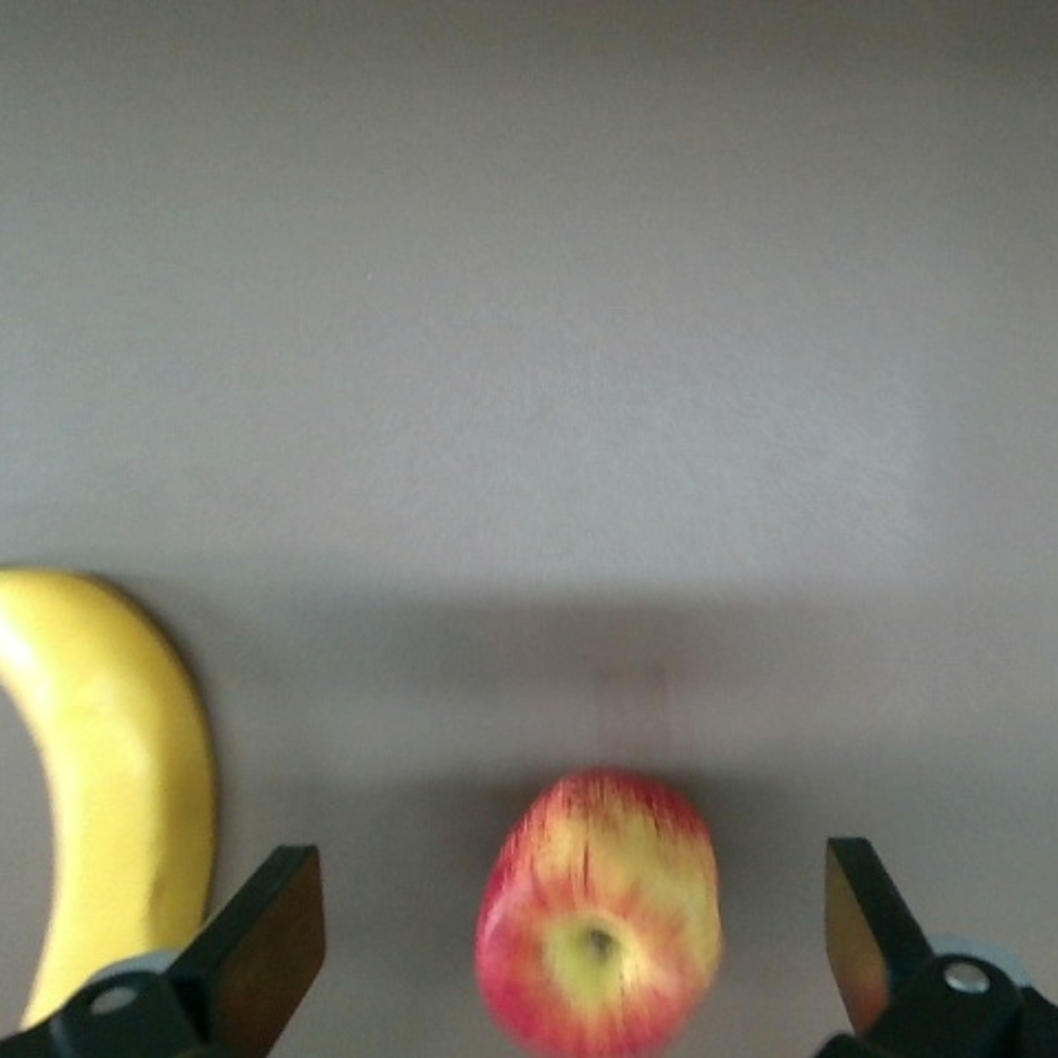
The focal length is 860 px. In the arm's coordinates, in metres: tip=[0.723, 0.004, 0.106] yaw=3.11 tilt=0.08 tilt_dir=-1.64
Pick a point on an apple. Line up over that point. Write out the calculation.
Apple: pixel (598, 935)
Spot straight below the gripper: (600, 731)
Offset right in the picture ≈ 0.000 m
Offset up in the picture ≈ -0.047 m
Picture right, in the arm's axes = (cos(yaw), sin(yaw)) = (cos(3.11), sin(3.11)) = (-1.000, 0.032)
Picture up, in the arm's axes = (-sin(yaw), cos(yaw)) = (-0.032, -1.000)
Move = offset right · picture right + offset up · picture up = 0.000 · (-1.000, 0.032) + (-0.047) · (-0.032, -1.000) = (0.002, 0.047) m
Target = tip + move = (0.723, 0.004) + (0.002, 0.047) = (0.725, 0.051) m
Length of the move = √(0.002² + 0.047²) = 0.047 m
Lined up to begin with (within 0.02 m)? 0.047 ≥ 0.02, so no
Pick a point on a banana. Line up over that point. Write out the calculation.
Banana: pixel (109, 772)
Spot straight below the gripper: (600, 731)
Offset right in the picture ≈ -0.141 m
Offset up in the picture ≈ -0.003 m
Picture right, in the arm's axes = (cos(yaw), sin(yaw)) = (cos(3.11), sin(3.11)) = (-1.000, 0.032)
Picture up, in the arm's axes = (-sin(yaw), cos(yaw)) = (-0.032, -1.000)
Move = offset right · picture right + offset up · picture up = -0.141 · (-1.000, 0.032) + (-0.003) · (-0.032, -1.000) = (0.141, -0.002) m
Target = tip + move = (0.723, 0.004) + (0.141, -0.002) = (0.864, 0.002) m
Length of the move = √(0.141² + (-0.002)²) = 0.141 m
Lined up to begin with (within 0.02 m)? 0.141 ≥ 0.02, so no
